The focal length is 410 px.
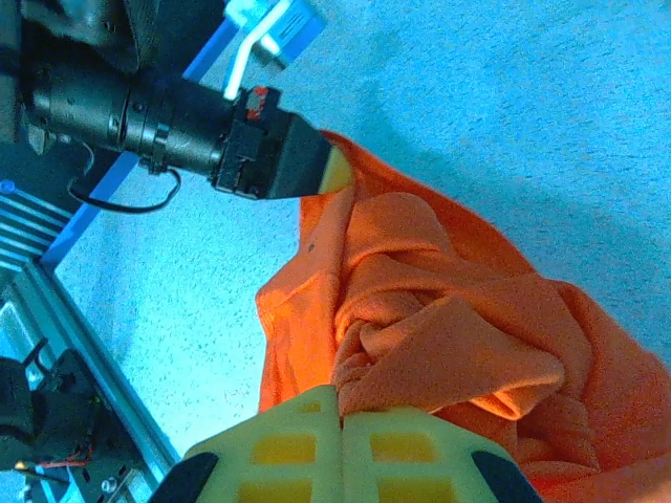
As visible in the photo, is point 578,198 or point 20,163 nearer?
point 578,198

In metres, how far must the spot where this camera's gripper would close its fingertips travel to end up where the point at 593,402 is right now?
0.17

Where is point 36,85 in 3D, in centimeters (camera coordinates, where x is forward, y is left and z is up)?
(21.2, 15.7, 8.9)

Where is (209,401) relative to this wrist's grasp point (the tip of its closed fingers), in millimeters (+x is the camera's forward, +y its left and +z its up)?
(312, 128, -110)

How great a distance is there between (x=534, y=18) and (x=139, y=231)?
0.53m

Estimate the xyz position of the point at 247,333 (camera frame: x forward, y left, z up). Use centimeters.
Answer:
(41.5, 9.0, -7.9)

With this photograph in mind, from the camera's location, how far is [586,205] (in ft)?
1.07

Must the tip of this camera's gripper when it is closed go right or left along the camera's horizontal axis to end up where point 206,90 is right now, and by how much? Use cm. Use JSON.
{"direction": "left", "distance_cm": 8.3}

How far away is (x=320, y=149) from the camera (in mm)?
276

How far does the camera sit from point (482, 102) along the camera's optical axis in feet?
1.32

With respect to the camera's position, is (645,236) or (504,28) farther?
(504,28)

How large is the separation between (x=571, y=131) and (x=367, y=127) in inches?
7.84

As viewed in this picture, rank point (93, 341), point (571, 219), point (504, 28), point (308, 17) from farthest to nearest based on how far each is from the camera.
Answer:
point (93, 341), point (504, 28), point (571, 219), point (308, 17)

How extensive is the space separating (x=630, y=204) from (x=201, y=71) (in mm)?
599

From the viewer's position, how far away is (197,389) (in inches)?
16.38

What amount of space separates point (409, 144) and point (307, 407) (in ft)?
1.23

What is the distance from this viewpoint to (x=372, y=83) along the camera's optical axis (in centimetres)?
47.1

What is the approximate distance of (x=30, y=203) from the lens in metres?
0.60

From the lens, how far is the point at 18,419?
13.78 inches

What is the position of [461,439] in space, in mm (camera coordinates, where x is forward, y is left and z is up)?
(66, -20, -30)

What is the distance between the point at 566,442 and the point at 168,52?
712 mm

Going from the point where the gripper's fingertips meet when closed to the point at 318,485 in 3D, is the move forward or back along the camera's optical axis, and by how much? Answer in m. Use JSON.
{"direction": "back", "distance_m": 0.037}

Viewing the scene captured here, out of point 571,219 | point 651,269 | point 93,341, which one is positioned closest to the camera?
point 651,269

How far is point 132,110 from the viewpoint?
231 mm

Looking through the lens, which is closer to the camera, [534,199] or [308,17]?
[308,17]

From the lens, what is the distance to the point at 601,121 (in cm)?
34.5

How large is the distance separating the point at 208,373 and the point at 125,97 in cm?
28.2
